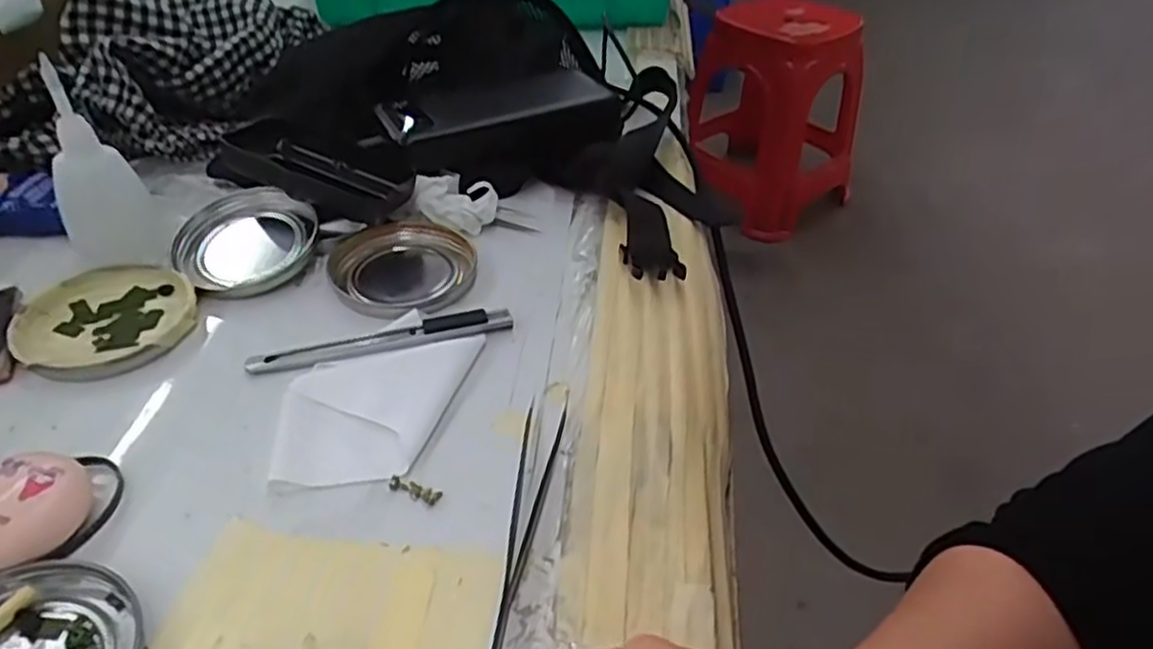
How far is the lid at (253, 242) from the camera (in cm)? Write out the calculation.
Endpoints: (172, 242), (316, 242)
Actual span ~ 7.9 cm
Span in the image = 316 - 172 = 144 px
Focal length ~ 750 px
Distance = focal length * actual span / span in the image = 750 * 7.9 / 144 = 41.1 cm
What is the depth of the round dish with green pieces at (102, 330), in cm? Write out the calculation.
Endpoints: (9, 350), (195, 293)
Actual span ~ 9.7 cm
Span in the image = sqrt((195 - 9)**2 + (350 - 293)**2) = 195 px
Distance = focal length * actual span / span in the image = 750 * 9.7 / 195 = 37.3 cm
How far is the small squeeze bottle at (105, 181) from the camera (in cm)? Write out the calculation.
Endpoints: (39, 58), (174, 232)
Actual span ~ 11.4 cm
Span in the image = sqrt((174 - 39)**2 + (232 - 58)**2) = 220 px
Distance = focal length * actual span / span in the image = 750 * 11.4 / 220 = 38.9 cm
